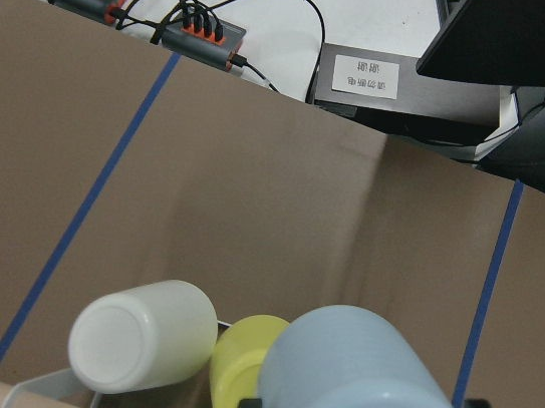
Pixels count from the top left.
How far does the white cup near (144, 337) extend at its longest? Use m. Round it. 0.10 m
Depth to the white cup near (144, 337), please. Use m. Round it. 0.27 m
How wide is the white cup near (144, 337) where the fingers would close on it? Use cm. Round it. 6 cm
